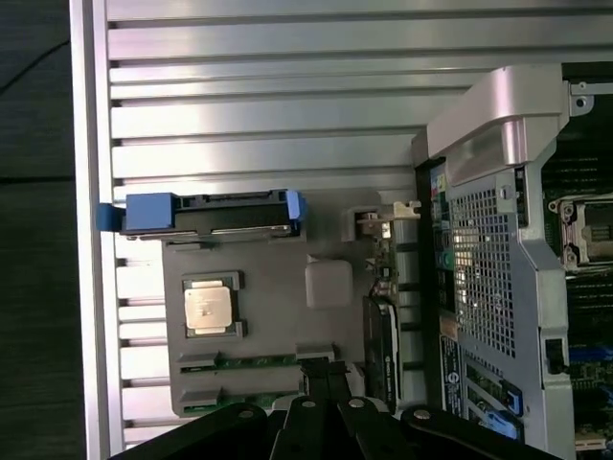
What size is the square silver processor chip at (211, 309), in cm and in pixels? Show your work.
Real size ≈ 4.3 cm
Endpoints: (185, 311), (231, 308)
Size in pixels = √((231 - 185)² + (311 - 308)²) = 46 px
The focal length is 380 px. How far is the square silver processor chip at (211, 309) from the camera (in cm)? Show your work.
Distance from the camera = focal length · real size / size in pixels = 380 · 4.3 / 46 = 35.5 cm
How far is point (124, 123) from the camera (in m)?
0.38
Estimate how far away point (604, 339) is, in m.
0.36
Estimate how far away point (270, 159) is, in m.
0.38
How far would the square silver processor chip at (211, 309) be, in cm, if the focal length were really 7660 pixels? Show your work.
Distance from the camera = focal length · real size / size in pixels = 7660 · 4.3 / 46 = 716.0 cm
